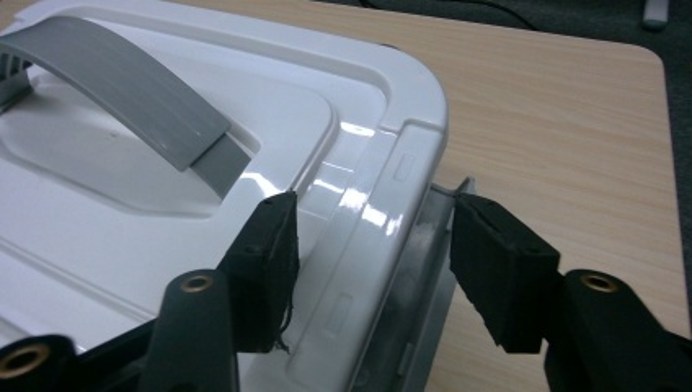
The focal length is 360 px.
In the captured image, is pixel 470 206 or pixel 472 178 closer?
pixel 470 206

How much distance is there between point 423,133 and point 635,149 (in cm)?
23.1

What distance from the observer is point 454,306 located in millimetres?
224

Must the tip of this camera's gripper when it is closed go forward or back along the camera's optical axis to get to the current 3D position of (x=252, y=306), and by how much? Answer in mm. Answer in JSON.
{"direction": "back", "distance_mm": 40}

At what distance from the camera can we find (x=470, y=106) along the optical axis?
1.018ft

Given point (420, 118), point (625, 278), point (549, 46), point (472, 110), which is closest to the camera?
point (420, 118)

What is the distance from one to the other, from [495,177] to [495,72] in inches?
4.75

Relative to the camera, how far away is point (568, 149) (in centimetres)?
27.8

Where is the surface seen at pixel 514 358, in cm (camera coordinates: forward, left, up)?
(20.6, -10.0, -9.5)

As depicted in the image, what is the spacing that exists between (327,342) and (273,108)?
13.1cm

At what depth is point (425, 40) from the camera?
14.34 inches

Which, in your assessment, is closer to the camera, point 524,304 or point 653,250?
point 524,304

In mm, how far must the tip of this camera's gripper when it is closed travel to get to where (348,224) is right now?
9

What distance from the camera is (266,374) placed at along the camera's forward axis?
8.7 cm

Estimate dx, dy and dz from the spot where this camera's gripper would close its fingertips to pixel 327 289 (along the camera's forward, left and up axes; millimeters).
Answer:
(-14, 14, -18)

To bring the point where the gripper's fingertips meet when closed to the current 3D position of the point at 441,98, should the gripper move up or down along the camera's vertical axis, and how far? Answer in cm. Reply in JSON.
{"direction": "up", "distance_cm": 5.4}

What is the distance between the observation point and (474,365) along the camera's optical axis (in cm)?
20.6

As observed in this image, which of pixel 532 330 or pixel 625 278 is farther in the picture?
pixel 625 278

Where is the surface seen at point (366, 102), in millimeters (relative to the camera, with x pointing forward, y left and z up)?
(183, -11, 49)

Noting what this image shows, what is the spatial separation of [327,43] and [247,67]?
4.9cm

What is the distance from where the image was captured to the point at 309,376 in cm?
8.7

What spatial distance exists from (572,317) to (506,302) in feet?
0.046

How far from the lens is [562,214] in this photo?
0.250 meters

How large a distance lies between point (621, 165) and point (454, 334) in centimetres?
18.6

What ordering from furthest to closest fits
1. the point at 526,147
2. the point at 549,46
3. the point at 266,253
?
the point at 549,46
the point at 526,147
the point at 266,253

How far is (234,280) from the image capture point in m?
0.071

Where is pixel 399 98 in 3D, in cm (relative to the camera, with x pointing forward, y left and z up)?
(16.5, -2.5, 4.6)
